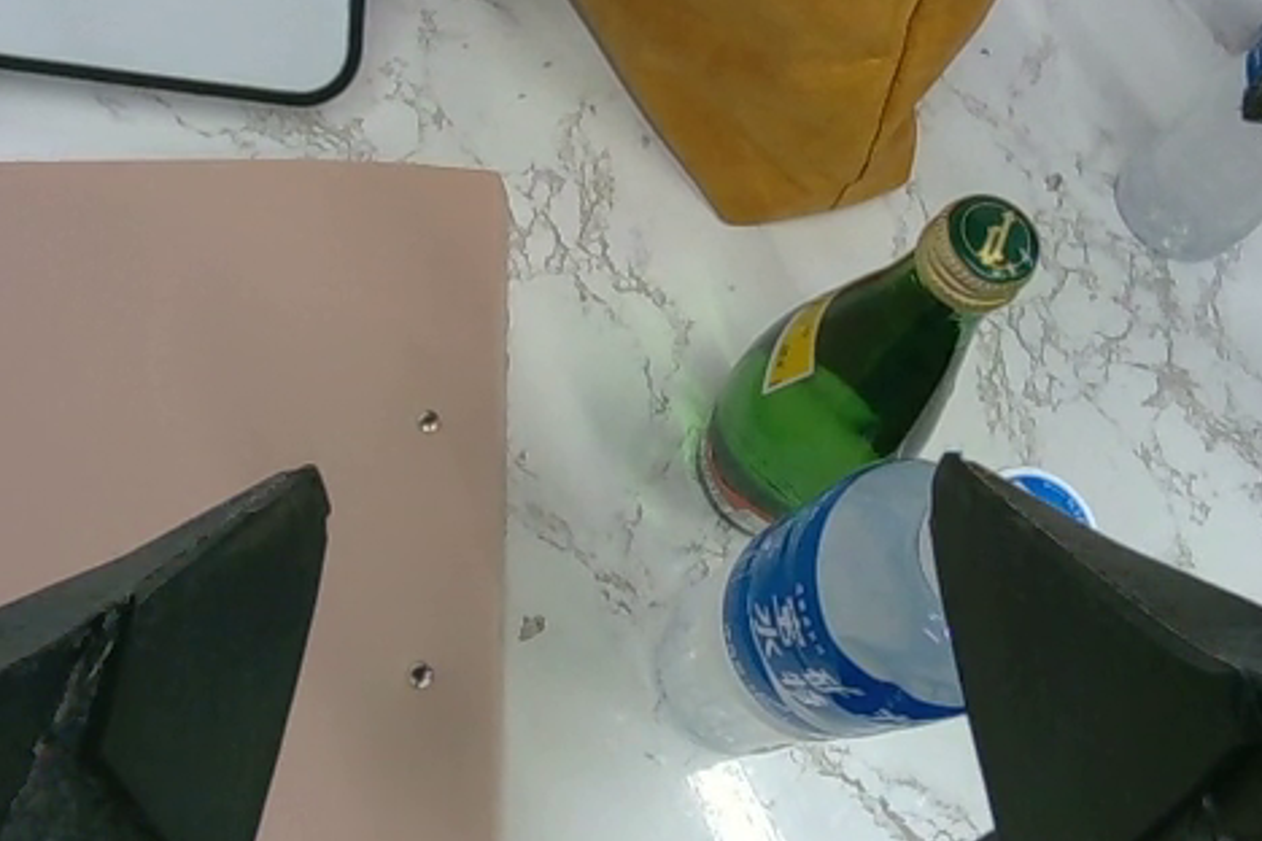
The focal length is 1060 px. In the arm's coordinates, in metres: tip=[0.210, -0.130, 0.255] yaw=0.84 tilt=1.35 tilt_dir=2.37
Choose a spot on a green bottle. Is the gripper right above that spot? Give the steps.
Green bottle: pixel (845, 384)
Going straight down, the gripper lands at: (496, 717)
Offset right in the image ≈ 0.089 m
Offset up in the image ≈ 0.082 m
Image right, in the arm's axes = (cos(yaw), sin(yaw)) = (cos(0.84), sin(0.84)) = (0.667, 0.745)
Image up, in the arm's axes = (-sin(yaw), cos(yaw)) = (-0.745, 0.667)
Move = offset right × image right + offset up × image up = 0.089 × (0.667, 0.745) + 0.082 × (-0.745, 0.667) = (-0.002, 0.121) m
Target = tip + move = (0.210, -0.130) + (-0.002, 0.121) = (0.208, -0.009) m
Length of the move = √((-0.002)² + 0.121²) = 0.121 m
Lined up (within 0.02 m)? 0.121 ≥ 0.02, so no
